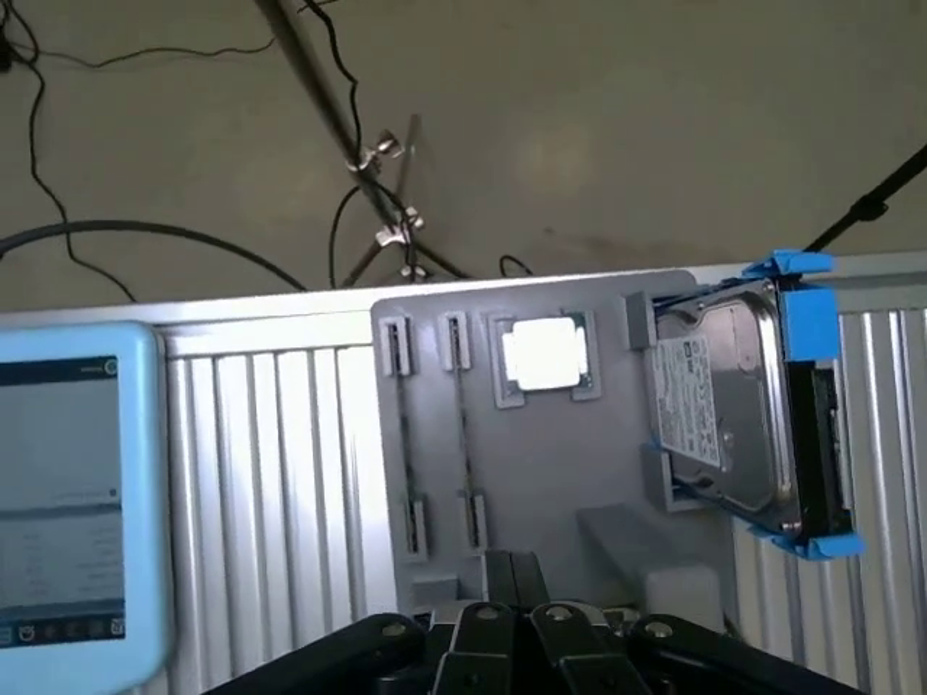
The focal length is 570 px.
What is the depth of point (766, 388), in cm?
21.5
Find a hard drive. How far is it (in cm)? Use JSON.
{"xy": [745, 413], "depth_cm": 23.2}
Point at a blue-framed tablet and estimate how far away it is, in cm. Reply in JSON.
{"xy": [84, 546], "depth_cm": 33.0}
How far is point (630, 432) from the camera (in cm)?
35.6
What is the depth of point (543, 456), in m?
0.355
